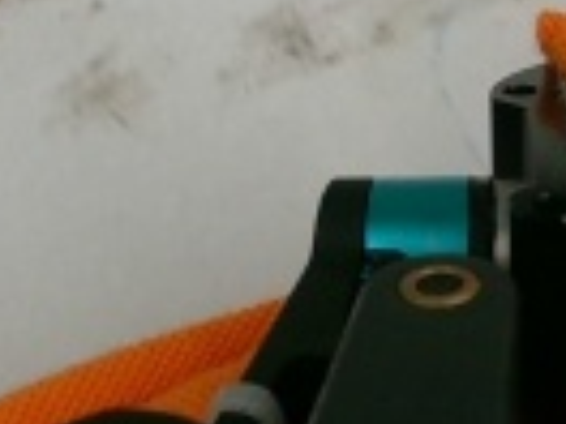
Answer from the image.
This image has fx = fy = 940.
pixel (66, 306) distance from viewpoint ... 17.1cm
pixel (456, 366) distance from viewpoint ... 6.7cm
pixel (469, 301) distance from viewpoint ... 7.4cm
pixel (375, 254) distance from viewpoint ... 9.3cm
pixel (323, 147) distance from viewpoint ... 17.3cm
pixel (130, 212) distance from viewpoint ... 17.7cm
